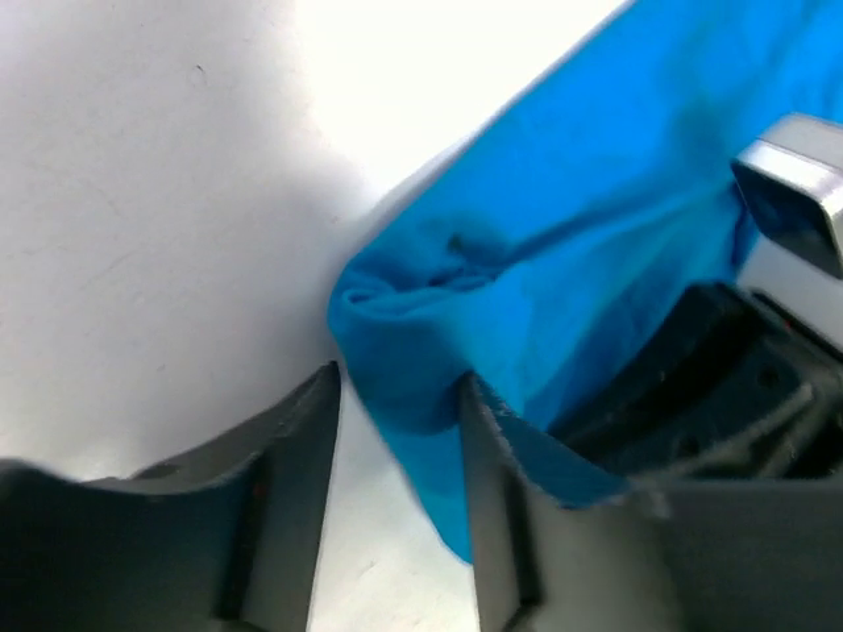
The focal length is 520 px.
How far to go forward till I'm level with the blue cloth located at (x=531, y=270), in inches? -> 1.6
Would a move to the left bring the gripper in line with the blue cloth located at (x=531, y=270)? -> No
